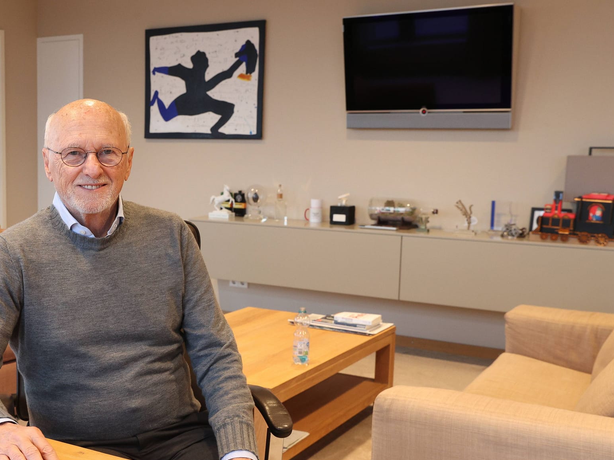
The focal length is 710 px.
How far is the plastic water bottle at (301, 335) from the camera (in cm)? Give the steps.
Edges: (302, 307), (300, 364)
Actual size ~ 21.3 cm
Apparent size = sqrt((302 - 300)**2 + (364 - 307)**2) = 57 px
Distance = focal length * actual size / apparent size = 710 * 21.3 / 57 = 265.3 cm
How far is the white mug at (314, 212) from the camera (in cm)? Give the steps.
Edges: (313, 198), (313, 224)
Actual size ~ 17.2 cm
Apparent size = 224 - 198 = 26 px
Distance = focal length * actual size / apparent size = 710 * 17.2 / 26 = 469.7 cm
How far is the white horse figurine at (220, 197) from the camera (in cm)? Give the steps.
Edges: (210, 202), (229, 188)
Actual size ~ 16.8 cm
Apparent size = sqrt((229 - 210)**2 + (202 - 188)**2) = 24 px
Distance = focal length * actual size / apparent size = 710 * 16.8 / 24 = 497.0 cm
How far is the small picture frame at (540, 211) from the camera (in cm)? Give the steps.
Edges: (530, 210), (572, 212)
Actual size ~ 24.3 cm
Apparent size = sqrt((572 - 530)**2 + (212 - 210)**2) = 42 px
Distance = focal length * actual size / apparent size = 710 * 24.3 / 42 = 410.8 cm
